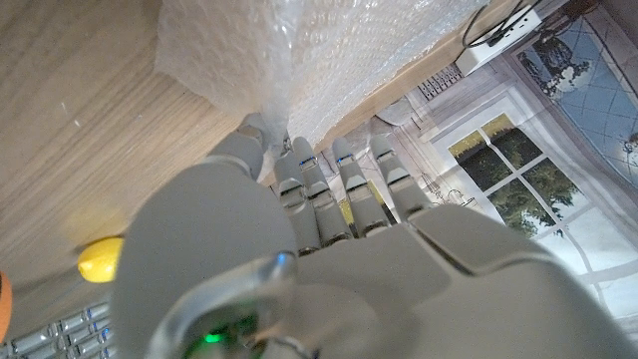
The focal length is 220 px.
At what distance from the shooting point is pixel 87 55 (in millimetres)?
112

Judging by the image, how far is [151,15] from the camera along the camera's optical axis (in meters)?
0.113

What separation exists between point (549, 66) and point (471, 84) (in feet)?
0.552

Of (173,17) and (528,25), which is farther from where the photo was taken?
(528,25)

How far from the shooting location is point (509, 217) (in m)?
0.477

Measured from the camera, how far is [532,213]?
47.1cm

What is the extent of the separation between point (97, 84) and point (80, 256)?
1.043ft

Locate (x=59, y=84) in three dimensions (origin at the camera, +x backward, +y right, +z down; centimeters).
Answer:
(-11.7, -13.4, -4.9)

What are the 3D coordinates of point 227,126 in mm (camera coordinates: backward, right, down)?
(-241, -94, -59)

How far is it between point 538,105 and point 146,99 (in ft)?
2.443

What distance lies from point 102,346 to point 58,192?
0.274 metres

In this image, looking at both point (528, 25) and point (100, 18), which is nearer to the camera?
point (100, 18)

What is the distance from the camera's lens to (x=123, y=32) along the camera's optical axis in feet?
0.369

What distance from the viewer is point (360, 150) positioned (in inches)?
22.98

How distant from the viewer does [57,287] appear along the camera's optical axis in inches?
15.48

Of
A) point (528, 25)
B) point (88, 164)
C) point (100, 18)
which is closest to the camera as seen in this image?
point (100, 18)

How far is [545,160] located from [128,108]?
723 mm

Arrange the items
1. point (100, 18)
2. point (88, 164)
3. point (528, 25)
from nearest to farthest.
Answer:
point (100, 18), point (88, 164), point (528, 25)

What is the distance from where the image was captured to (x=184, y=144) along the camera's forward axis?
0.227 m

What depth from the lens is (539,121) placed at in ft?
1.677

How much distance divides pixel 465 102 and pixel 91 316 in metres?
0.818

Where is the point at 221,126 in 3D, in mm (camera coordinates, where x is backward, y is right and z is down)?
(-235, -98, -58)

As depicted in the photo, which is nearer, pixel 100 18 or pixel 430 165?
pixel 100 18
